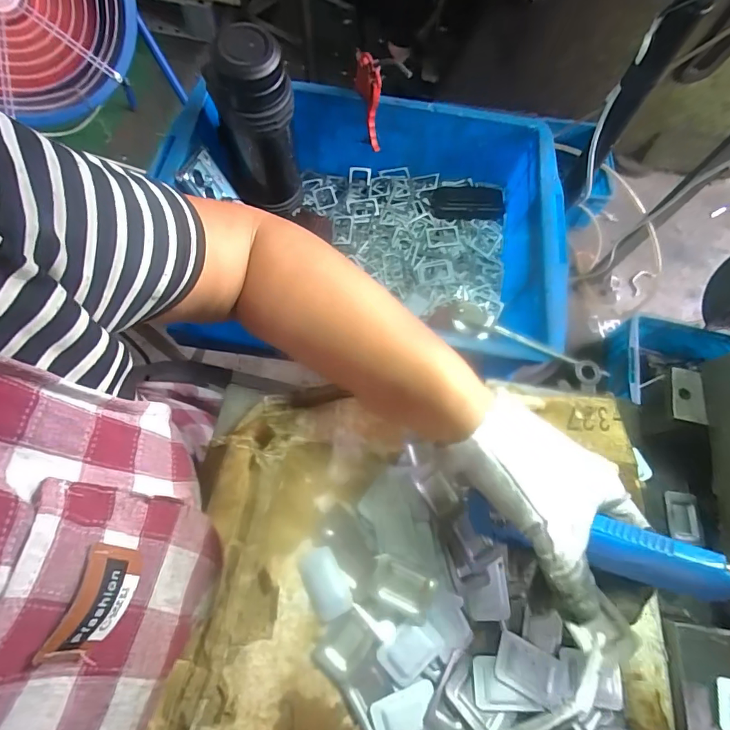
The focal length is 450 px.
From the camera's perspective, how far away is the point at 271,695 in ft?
0.996

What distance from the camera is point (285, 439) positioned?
0.338 metres

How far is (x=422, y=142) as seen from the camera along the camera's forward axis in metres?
0.619

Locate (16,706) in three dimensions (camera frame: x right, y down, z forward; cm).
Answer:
(-13.3, 12.8, 19.1)

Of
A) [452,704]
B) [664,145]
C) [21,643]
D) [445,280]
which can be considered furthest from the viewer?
[664,145]

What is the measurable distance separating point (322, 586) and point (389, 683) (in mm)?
67

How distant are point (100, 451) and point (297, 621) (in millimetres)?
175

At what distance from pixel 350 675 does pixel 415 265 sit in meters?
0.502

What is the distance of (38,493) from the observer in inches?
7.68

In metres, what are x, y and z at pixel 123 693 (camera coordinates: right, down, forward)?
(-0.112, 0.150, 0.231)

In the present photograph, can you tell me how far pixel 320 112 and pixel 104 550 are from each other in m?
0.577

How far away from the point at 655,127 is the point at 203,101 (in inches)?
57.93

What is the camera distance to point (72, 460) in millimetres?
210

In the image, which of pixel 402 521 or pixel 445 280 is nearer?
pixel 402 521

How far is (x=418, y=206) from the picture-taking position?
0.662 m

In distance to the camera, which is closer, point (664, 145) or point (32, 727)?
point (32, 727)

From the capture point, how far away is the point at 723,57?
3.690 ft

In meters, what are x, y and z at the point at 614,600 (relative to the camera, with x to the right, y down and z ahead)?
(0.132, 0.121, 0.252)

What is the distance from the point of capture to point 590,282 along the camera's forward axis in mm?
1348

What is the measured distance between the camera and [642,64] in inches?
20.28

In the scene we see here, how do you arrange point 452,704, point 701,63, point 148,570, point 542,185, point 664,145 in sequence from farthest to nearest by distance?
point 664,145
point 701,63
point 542,185
point 452,704
point 148,570

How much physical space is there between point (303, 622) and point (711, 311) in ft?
1.667
